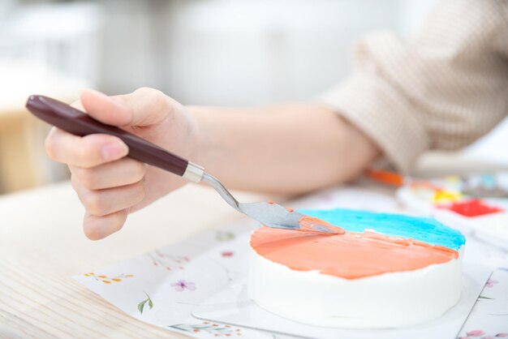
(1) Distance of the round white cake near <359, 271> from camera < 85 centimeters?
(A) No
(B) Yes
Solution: (B)
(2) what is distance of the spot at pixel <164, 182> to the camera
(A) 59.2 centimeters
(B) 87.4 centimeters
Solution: (A)
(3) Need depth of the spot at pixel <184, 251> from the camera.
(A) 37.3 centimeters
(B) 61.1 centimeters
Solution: (B)
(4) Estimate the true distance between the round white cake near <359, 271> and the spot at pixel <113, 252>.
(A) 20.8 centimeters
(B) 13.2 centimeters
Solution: (A)
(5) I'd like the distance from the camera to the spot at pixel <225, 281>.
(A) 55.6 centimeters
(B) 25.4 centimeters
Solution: (A)
